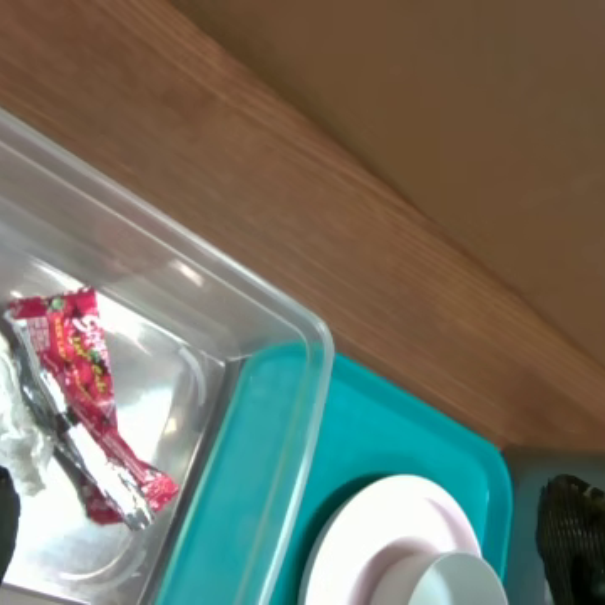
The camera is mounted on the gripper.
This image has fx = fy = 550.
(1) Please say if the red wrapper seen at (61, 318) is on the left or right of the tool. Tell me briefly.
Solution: Left!
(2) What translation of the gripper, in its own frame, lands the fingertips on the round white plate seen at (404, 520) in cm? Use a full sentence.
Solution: Shift 9.7 cm to the right, 26.7 cm down and 23.8 cm forward.
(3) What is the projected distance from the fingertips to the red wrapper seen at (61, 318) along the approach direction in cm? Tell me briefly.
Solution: Still 18.9 cm.
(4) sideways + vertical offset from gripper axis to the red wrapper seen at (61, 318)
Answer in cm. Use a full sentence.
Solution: The gripper should go 11.8 cm to the left and 6.4 cm down.
